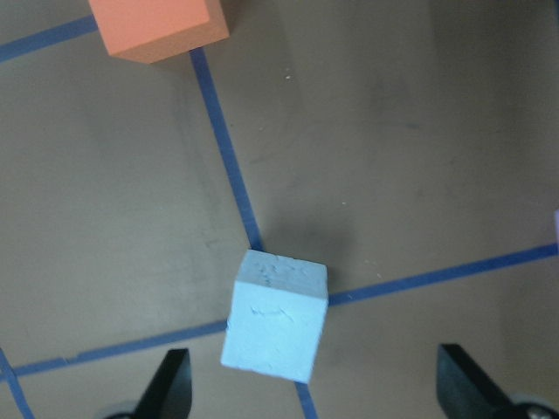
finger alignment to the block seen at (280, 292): left by 1.3 cm, then up by 0.1 cm
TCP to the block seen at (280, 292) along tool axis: 8.4 cm
